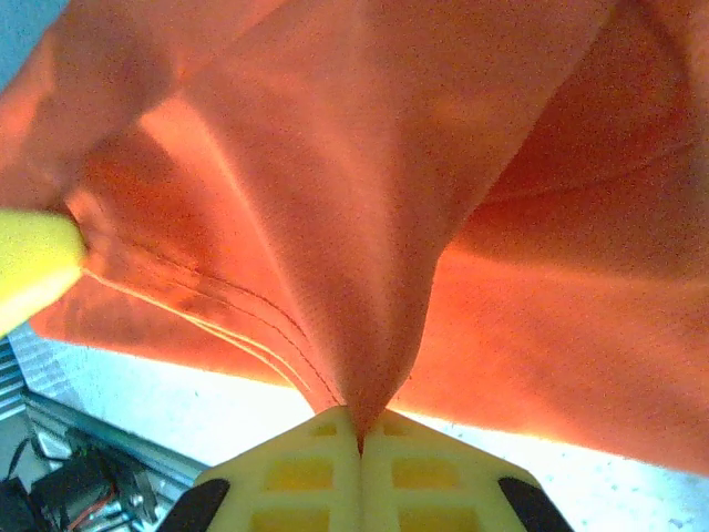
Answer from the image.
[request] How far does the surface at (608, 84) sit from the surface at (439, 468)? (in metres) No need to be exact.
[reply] Approximately 0.10 m
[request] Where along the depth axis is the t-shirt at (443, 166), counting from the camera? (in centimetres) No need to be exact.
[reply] Approximately 12 cm
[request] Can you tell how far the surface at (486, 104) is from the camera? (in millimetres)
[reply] Approximately 120 mm
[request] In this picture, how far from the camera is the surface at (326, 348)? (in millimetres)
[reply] Approximately 108 mm
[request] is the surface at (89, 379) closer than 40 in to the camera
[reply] Yes
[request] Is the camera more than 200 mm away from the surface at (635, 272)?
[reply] No
